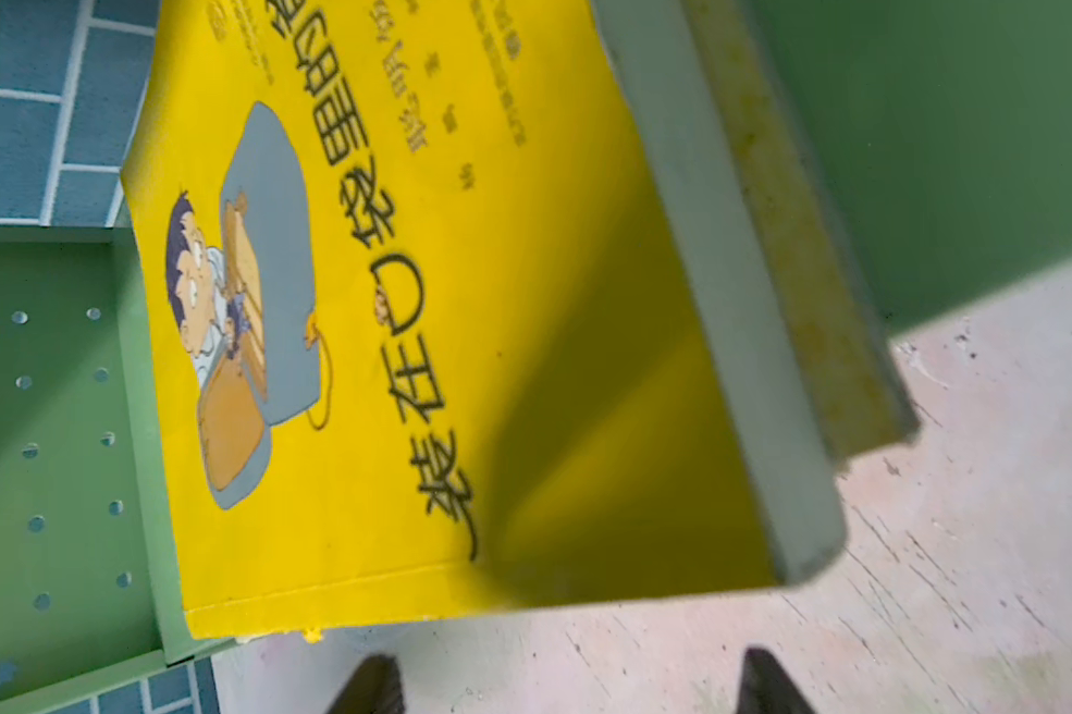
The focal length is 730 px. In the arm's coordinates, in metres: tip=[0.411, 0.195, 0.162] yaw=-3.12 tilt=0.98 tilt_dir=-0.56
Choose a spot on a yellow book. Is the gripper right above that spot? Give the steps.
Yellow book: at (482, 262)
Where the gripper would land: (999, 481)
Offset right in the picture ~ -0.012 m
Offset up in the picture ~ 0.051 m
Picture right, in the arm's axes = (cos(yaw), sin(yaw)) = (cos(-3.12), sin(-3.12)) = (-1.000, -0.022)
Picture up, in the arm's axes = (-sin(yaw), cos(yaw)) = (0.022, -1.000)
Move = offset right * picture right + offset up * picture up = -0.012 * (-1.000, -0.022) + 0.051 * (0.022, -1.000) = (0.013, -0.051) m
New position = tip + move = (0.411, 0.195) + (0.013, -0.051) = (0.424, 0.144) m
Distance to move = sqrt(0.013**2 + (-0.051)**2) = 0.053 m
Lined up (within 0.02 m)? 0.053 >= 0.02, so no
